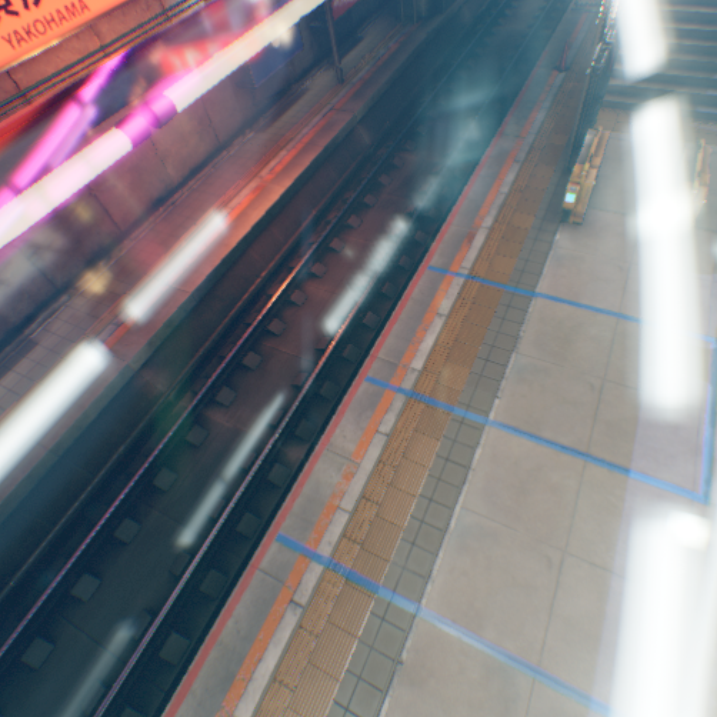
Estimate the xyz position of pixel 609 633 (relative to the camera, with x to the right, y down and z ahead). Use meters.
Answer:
(3.20, 3.47, 5.86)

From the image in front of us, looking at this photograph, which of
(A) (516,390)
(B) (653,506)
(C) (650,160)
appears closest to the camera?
(B) (653,506)

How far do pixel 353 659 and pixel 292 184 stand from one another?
35.1 feet

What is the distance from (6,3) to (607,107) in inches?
547

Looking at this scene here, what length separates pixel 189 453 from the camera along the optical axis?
379 inches

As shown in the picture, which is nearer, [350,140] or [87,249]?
[87,249]

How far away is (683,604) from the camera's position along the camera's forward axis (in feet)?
19.3

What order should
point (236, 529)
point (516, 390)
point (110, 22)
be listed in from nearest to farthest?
point (516, 390) < point (236, 529) < point (110, 22)

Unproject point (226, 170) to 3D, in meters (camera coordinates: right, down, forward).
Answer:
(-3.76, -5.43, 13.05)

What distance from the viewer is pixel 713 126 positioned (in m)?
11.1

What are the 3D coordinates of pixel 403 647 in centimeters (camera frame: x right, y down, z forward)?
(61, 374, 618)

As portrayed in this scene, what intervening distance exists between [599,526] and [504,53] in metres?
18.5

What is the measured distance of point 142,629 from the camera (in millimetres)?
7834

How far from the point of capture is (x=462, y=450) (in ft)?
24.5

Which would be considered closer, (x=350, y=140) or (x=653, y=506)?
(x=653, y=506)

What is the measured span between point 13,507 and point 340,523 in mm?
5858

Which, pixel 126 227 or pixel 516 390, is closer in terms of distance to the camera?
pixel 516 390

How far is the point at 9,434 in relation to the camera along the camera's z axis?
29.5 feet

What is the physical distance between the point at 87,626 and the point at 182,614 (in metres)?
1.59

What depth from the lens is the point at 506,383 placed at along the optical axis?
7.99 meters

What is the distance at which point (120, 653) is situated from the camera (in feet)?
25.7

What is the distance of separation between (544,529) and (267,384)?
20.4ft

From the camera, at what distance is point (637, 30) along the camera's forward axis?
11.8 meters
